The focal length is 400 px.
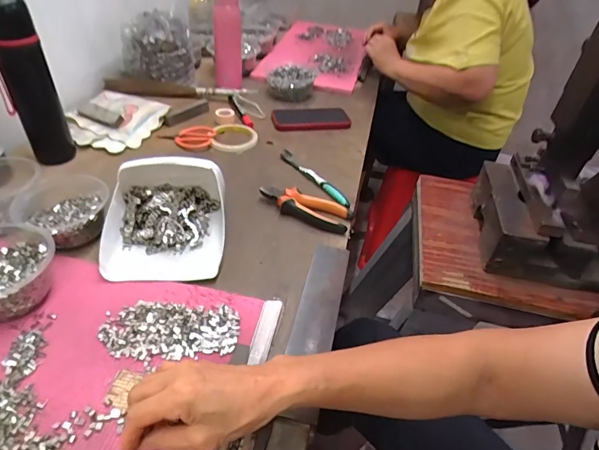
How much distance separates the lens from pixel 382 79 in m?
1.245

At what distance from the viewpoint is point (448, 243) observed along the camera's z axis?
663 mm

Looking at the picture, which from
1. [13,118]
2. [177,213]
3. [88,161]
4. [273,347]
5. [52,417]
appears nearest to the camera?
[52,417]

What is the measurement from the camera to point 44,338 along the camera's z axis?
0.425m

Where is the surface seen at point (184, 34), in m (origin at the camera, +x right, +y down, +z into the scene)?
(-0.254, -0.421, 0.888)

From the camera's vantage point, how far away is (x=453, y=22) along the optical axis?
40.35 inches

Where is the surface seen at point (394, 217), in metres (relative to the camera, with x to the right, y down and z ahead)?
(0.359, -0.027, 1.517)

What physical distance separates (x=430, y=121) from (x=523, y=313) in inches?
29.09

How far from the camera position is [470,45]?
961 millimetres

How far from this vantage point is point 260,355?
1.416ft

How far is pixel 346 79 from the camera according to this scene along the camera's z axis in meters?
1.089

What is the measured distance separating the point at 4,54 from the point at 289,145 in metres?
0.462

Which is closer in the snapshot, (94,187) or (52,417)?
(52,417)

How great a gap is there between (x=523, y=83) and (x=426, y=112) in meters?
0.253

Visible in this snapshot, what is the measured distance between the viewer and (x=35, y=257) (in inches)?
18.07

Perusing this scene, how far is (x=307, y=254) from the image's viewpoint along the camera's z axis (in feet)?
1.849

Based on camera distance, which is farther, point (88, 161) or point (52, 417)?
point (88, 161)

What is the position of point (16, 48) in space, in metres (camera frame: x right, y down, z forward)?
(-0.402, -0.250, 0.568)

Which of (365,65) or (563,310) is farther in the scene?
(365,65)

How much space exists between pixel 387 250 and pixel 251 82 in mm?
554

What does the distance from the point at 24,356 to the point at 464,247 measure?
609mm

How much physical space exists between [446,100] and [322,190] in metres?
0.570

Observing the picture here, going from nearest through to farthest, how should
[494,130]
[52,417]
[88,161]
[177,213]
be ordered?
1. [52,417]
2. [177,213]
3. [88,161]
4. [494,130]
